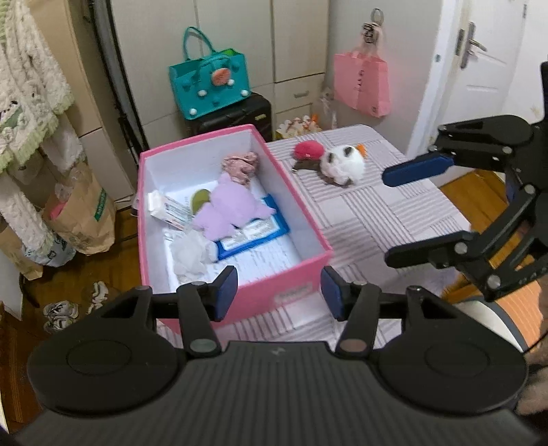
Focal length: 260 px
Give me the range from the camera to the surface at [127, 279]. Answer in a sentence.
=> In camera coordinates, the surface at [127, 279] has a depth of 104.2 cm.
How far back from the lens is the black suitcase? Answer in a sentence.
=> The black suitcase sits 95.8 cm from the camera.
